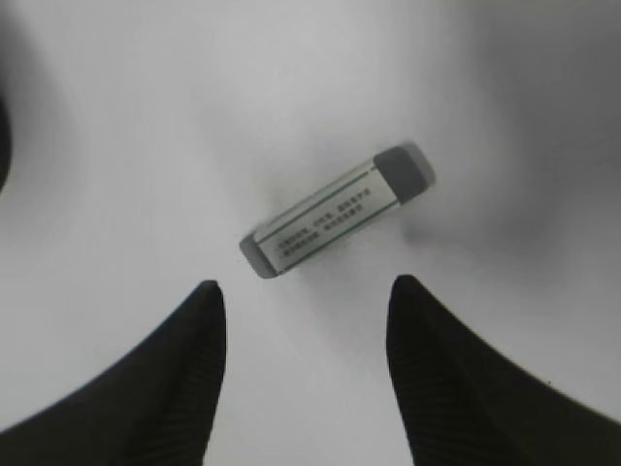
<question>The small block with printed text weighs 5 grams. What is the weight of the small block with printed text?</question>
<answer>5 grams</answer>
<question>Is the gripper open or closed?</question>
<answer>The gripper is open.</answer>
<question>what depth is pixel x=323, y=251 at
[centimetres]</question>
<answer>about 16.0 centimeters</answer>
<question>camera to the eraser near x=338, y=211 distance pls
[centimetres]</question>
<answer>about 14.4 centimeters</answer>
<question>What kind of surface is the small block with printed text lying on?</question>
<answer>It is lying on a plain, pale grey or white surface.</answer>
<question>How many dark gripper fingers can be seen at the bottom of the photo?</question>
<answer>Two gripper fingers can be seen.</answer>
